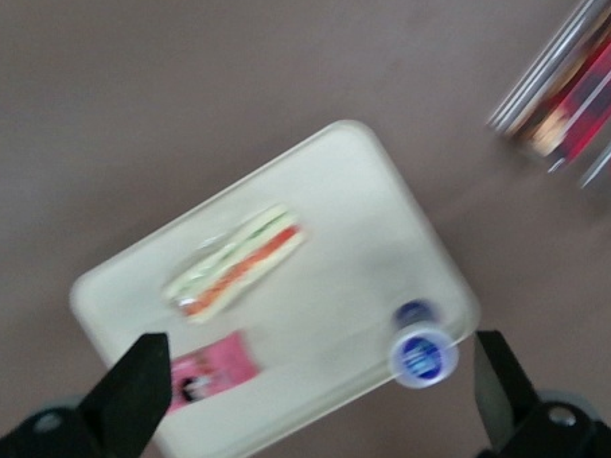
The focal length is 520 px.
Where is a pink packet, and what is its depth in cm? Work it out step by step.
Pixel: (210, 369)
Edges: (195, 352), (214, 394)
Apparent span = sqrt((214 - 195)**2 + (394 - 352)**2) = 46 px
True span ~ 5.0 cm
Depth = focal length * true span / apparent span = 520 * 5.0 / 46 = 56.5 cm
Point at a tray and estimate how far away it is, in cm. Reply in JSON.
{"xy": [354, 239], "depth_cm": 55.2}
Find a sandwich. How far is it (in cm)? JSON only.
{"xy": [236, 262], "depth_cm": 54.2}
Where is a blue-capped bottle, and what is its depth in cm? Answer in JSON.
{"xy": [423, 353], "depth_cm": 47.6}
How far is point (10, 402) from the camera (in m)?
0.60
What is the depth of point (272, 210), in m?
0.55
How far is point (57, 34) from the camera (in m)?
0.55
